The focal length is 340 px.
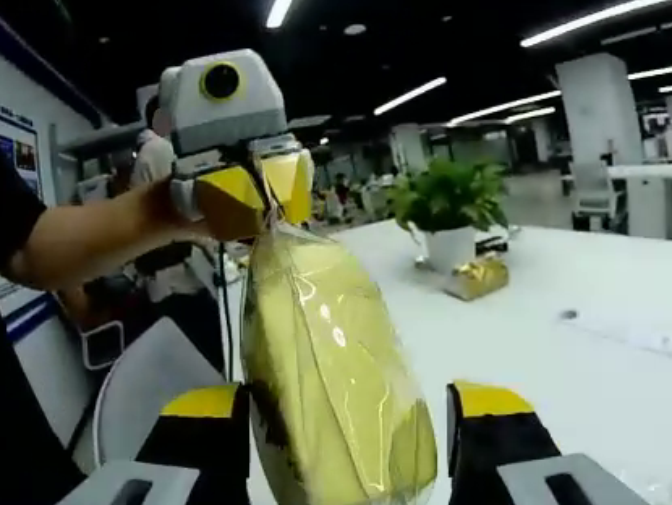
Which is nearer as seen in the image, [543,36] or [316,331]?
[316,331]

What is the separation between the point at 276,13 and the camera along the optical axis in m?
2.317

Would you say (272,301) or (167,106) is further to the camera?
(167,106)

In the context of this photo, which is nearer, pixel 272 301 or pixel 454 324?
pixel 272 301

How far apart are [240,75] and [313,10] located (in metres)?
3.179

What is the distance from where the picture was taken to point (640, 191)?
2020 millimetres

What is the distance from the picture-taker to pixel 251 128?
8.10 inches

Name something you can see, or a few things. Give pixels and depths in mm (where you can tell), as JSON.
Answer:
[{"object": "plastic-wrapped yellow block", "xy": [331, 389], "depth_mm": 78}, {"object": "white tabletop", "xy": [667, 324]}]

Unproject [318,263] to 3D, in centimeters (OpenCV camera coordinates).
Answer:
(-0.5, 0.3, 10.2)

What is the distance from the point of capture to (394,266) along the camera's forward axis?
44.87 inches

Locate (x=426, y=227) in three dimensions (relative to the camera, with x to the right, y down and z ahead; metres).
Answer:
(0.250, -0.069, 0.922)

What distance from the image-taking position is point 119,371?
356 mm

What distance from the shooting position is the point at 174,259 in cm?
124.5

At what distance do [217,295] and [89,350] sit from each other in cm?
124.9

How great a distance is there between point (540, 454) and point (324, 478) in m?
0.053

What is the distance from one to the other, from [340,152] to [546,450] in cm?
571.4

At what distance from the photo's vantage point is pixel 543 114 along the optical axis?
4666 mm

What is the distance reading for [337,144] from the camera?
18.058 ft
